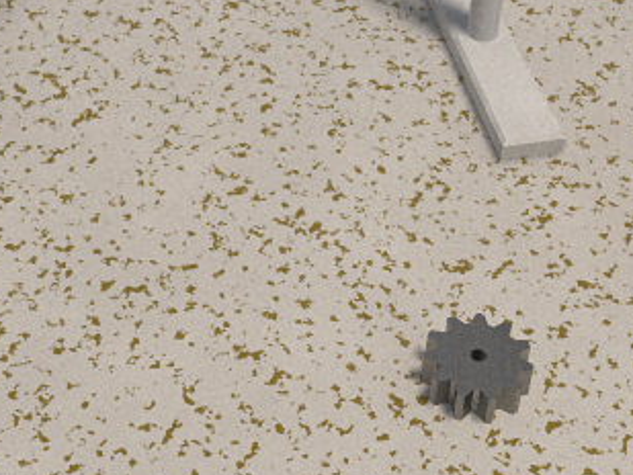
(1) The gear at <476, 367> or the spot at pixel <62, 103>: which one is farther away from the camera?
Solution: It's the spot at pixel <62, 103>.
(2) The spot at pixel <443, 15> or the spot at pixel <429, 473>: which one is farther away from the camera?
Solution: It's the spot at pixel <443, 15>.
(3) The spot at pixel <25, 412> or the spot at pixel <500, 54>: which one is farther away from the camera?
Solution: It's the spot at pixel <500, 54>.
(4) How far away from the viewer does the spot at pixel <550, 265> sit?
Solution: Maybe 59.7cm.
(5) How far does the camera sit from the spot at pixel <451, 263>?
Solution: Close to 59.7cm.
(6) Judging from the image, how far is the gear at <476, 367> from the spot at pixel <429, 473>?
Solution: Around 4.5cm, point to point.
